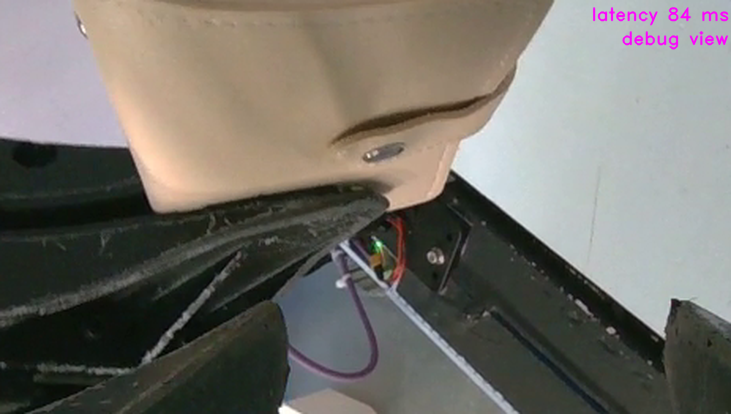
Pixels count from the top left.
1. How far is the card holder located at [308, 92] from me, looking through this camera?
13.2 centimeters.
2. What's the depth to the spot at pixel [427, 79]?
13.3 centimeters.
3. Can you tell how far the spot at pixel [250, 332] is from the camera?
12.9 centimeters.
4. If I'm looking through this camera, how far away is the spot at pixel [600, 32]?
40.1 centimeters.
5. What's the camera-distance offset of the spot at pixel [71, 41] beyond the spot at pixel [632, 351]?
27.6 centimeters.
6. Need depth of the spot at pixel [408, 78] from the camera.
13.1 centimeters.
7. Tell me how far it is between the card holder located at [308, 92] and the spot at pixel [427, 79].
2.3 centimeters.
